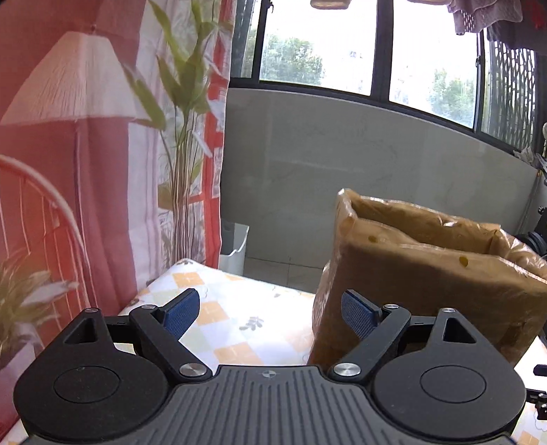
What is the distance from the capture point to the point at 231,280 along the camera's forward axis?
20.28 inches

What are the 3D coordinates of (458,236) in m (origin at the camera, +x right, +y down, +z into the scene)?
(0.298, 0.019, 0.343)

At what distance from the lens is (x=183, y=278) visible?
49.2 cm

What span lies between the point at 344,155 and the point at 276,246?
2.167 ft

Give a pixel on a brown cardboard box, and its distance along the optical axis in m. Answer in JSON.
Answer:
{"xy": [429, 274], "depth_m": 0.194}

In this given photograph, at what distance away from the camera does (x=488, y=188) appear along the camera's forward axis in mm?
1260

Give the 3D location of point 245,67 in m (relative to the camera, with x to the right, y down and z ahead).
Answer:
(-0.165, -0.926, 1.366)

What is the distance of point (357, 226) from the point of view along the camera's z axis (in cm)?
22.0

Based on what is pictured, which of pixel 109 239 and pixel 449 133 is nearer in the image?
pixel 109 239

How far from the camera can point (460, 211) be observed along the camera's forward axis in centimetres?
134.4

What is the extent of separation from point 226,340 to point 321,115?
1218 millimetres

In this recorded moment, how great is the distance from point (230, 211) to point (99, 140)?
48.00 inches

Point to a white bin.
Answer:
(235, 246)

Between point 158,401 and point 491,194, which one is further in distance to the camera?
point 491,194

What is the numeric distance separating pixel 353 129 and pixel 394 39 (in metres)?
0.70

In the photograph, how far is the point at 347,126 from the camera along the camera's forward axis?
1.28m

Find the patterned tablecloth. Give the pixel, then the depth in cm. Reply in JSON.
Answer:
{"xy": [237, 320], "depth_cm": 40.6}

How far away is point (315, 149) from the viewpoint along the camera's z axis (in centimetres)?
134.0

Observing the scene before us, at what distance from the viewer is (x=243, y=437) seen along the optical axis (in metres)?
0.04
